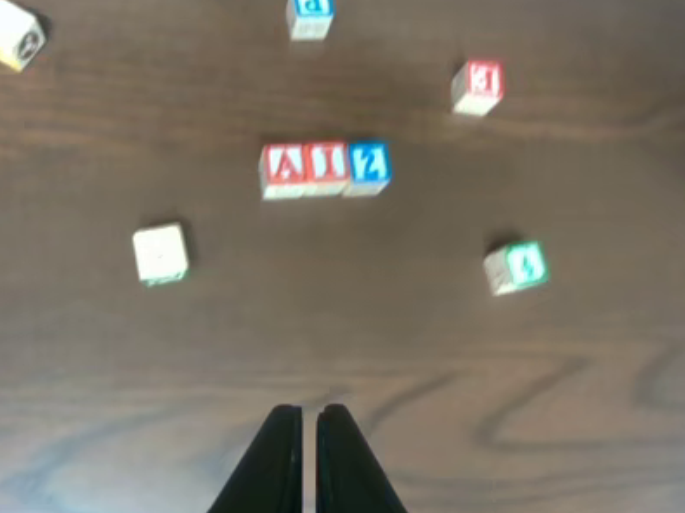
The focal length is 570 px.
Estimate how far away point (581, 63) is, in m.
0.51
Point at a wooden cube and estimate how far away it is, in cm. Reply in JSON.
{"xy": [477, 84], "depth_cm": 44.4}
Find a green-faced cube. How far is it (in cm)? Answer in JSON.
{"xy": [156, 241], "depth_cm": 36.4}
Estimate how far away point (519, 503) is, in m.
0.40
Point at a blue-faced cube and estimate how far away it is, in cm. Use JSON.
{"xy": [368, 156], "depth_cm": 40.8}
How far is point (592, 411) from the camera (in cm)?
42.5
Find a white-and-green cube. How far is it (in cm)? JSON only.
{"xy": [515, 266], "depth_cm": 40.9}
